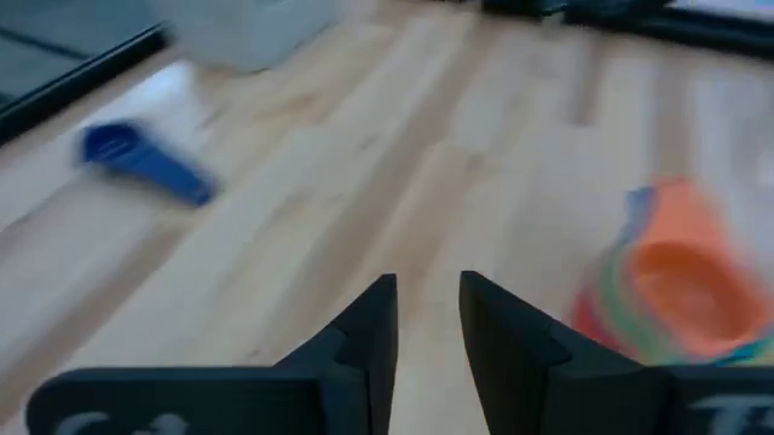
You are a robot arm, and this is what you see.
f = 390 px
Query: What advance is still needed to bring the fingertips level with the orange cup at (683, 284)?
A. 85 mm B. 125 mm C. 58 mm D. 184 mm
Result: A. 85 mm
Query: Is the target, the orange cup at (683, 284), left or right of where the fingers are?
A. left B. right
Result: B. right
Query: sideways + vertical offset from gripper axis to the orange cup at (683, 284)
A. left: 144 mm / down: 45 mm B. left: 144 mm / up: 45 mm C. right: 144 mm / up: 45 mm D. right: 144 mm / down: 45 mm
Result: D. right: 144 mm / down: 45 mm
